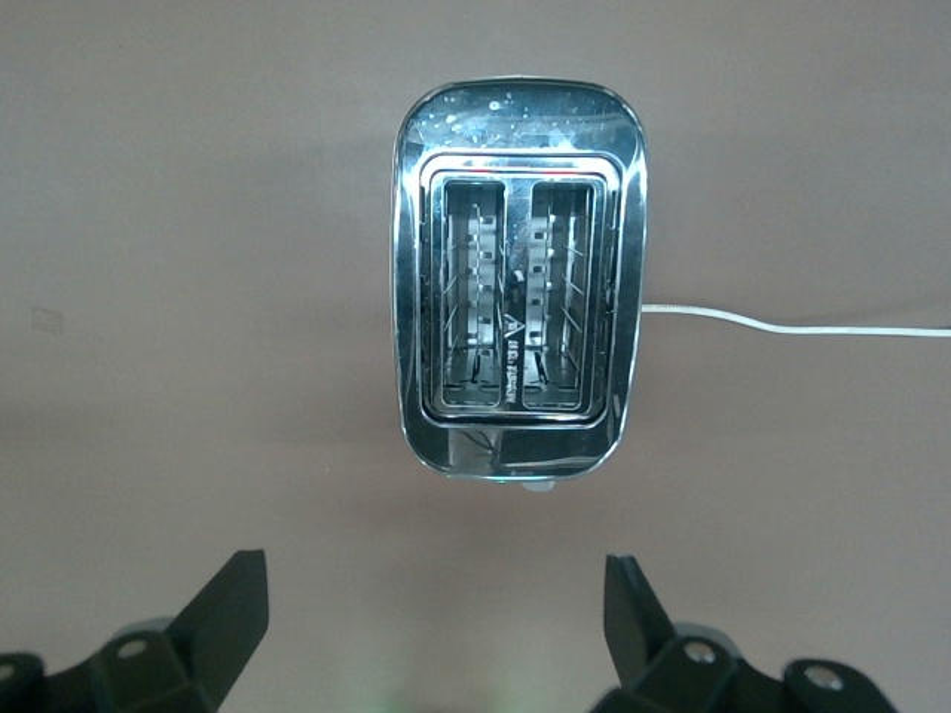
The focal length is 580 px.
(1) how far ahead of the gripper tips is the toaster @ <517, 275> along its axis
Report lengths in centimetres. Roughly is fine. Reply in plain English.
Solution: Measured along the approach axis, the fingertips are short of the toaster @ <517, 275> by 20 cm.
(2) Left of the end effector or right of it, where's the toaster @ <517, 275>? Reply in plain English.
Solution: To grasp the toaster @ <517, 275>, the jaws have to slide right.
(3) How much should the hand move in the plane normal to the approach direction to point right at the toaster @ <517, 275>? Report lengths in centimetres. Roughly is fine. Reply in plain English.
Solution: The alignment correction needed for the toaster @ <517, 275> in the gripper's frame is 4 cm to the right and 9 cm up.
